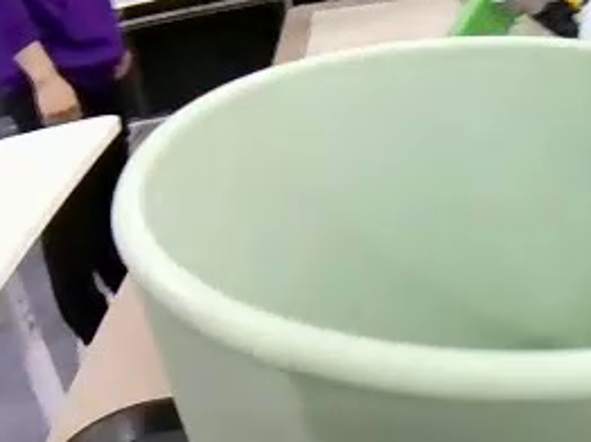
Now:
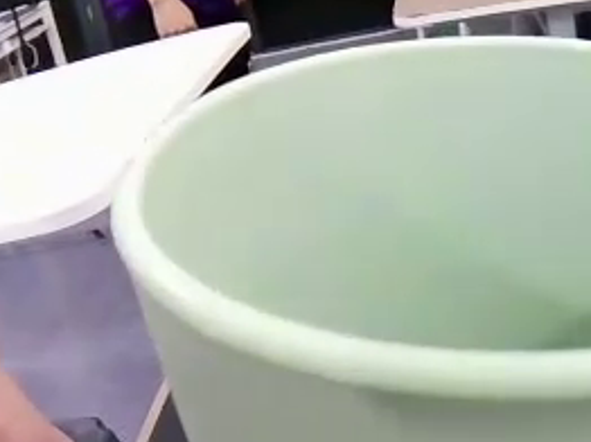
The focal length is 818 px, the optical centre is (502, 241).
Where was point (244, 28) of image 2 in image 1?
[116, 118]
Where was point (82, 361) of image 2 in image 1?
out of view
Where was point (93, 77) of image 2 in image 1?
out of view
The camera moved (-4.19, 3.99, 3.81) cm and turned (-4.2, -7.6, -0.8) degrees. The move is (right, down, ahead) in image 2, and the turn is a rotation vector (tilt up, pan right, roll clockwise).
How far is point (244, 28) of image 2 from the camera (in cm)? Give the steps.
Match in image 1: (116, 118)
Lens distortion: too large to triangulate
Depth ≈ 103.8 cm
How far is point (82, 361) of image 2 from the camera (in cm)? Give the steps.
Match in image 1: out of view, so can't triangulate
Depth ≈ 199.6 cm
